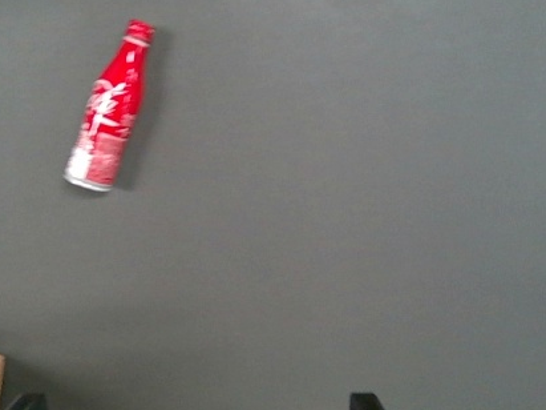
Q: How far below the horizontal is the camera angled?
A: 79 deg
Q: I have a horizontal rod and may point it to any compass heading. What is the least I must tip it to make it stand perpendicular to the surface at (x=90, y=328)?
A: 90 deg
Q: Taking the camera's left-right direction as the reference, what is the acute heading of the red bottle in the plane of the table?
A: 67 deg
